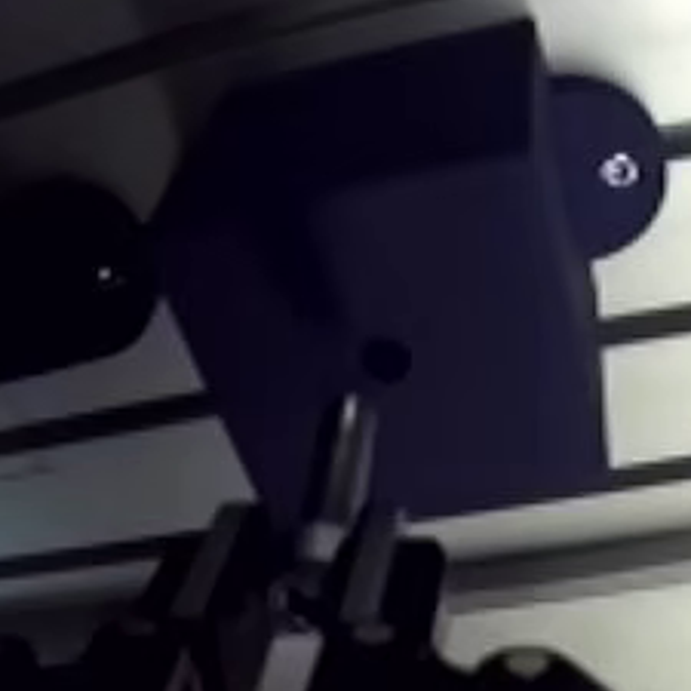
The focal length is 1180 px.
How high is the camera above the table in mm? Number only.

252

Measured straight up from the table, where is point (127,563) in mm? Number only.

0

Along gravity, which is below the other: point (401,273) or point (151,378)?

point (151,378)

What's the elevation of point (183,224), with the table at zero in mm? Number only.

68

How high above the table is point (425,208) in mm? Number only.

69

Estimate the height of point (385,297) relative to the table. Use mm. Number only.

70

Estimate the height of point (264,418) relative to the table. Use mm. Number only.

71

